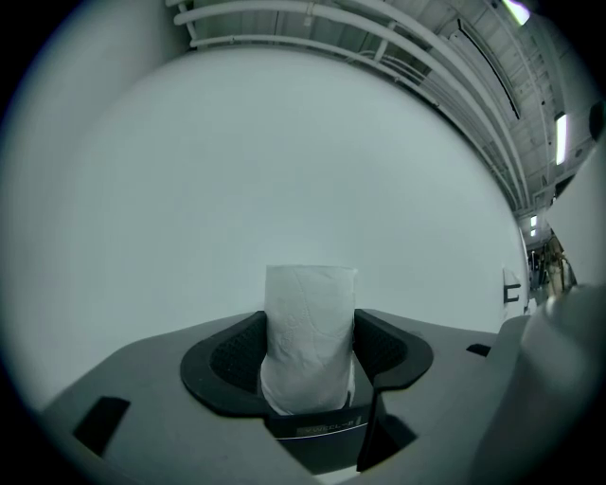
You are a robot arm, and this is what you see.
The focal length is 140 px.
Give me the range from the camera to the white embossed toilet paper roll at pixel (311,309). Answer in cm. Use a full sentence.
In camera coordinates, the white embossed toilet paper roll at pixel (311,309) has a depth of 7.3 centimetres.
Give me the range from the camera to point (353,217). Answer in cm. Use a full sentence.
In camera coordinates, point (353,217) has a depth of 18.5 centimetres.
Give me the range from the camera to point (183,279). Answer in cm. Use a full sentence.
In camera coordinates, point (183,279) has a depth of 12.5 centimetres.
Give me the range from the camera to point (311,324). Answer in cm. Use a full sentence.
In camera coordinates, point (311,324) has a depth of 7.2 centimetres.
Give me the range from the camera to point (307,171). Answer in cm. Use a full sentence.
In camera coordinates, point (307,171) has a depth of 19.0 centimetres.
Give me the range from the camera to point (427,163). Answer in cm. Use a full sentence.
In camera coordinates, point (427,163) has a depth of 25.9 centimetres.
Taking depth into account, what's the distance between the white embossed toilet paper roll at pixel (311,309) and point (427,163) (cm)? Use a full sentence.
The straight-line distance between the white embossed toilet paper roll at pixel (311,309) and point (427,163) is 41.8 centimetres.
